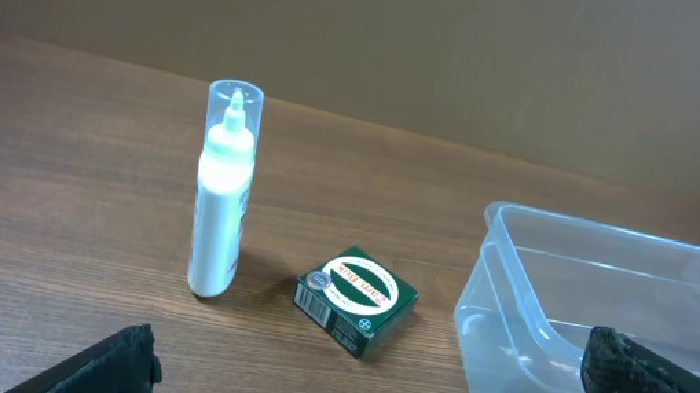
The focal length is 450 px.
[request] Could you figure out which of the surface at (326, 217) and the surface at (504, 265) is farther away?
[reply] the surface at (326, 217)
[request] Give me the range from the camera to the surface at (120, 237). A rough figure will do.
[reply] 0.33 metres
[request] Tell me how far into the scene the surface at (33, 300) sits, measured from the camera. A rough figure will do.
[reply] 0.27 metres
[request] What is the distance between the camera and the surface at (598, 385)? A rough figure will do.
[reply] 0.09 metres
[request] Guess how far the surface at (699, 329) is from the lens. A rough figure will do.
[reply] 0.37 metres
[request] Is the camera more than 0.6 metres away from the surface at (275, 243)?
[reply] no
